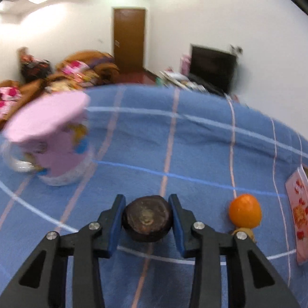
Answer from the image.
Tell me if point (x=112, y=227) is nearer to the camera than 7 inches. Yes.
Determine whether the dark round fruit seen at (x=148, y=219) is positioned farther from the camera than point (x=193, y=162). No.
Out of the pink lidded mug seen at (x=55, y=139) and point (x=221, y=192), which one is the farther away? Point (x=221, y=192).
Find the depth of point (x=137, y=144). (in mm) 204 millimeters.
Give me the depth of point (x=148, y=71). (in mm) 3683 millimeters.
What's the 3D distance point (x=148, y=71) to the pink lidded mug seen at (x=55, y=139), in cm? 428 centimeters.
